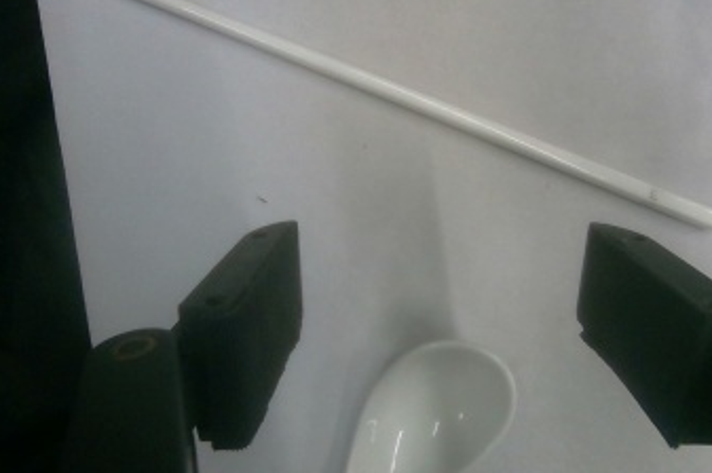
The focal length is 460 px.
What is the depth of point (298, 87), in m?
0.148
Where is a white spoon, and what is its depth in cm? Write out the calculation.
Pixel: (438, 414)
Edge pixels: (364, 406), (514, 406)
Size in pixels = 514 - 364 = 150 px
Actual size ≈ 5.0 cm
Depth = focal length × actual size / size in pixels = 460 × 5.0 / 150 = 15.3 cm
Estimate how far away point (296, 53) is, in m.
0.148
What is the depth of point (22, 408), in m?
0.173
